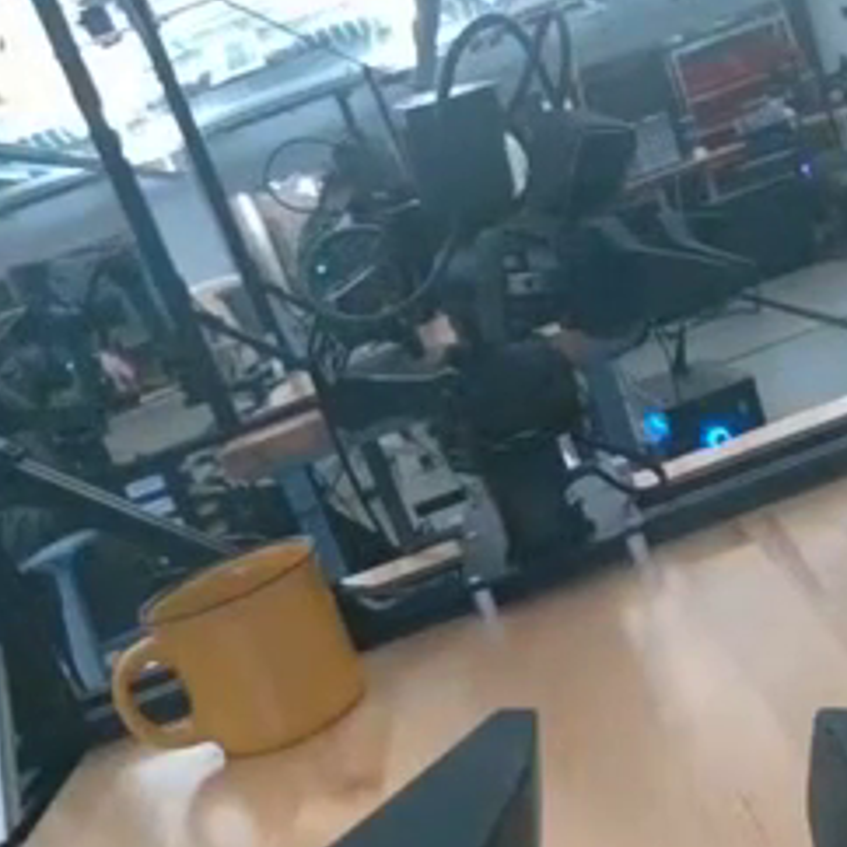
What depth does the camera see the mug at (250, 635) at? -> 0.635 meters.
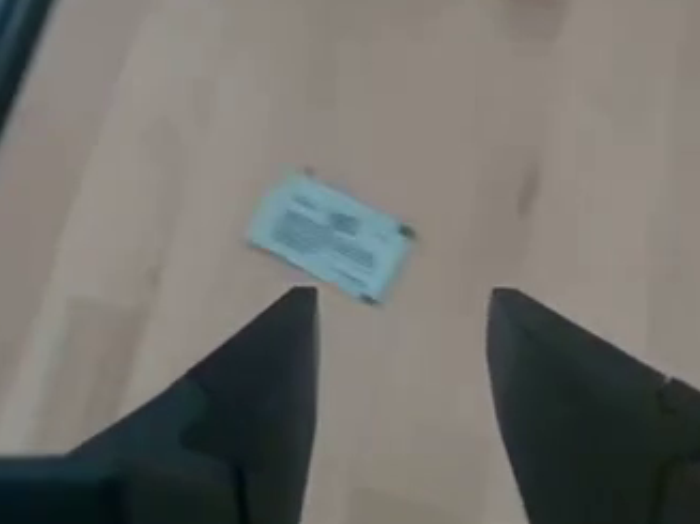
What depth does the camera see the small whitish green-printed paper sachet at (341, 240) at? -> 0.273 meters.
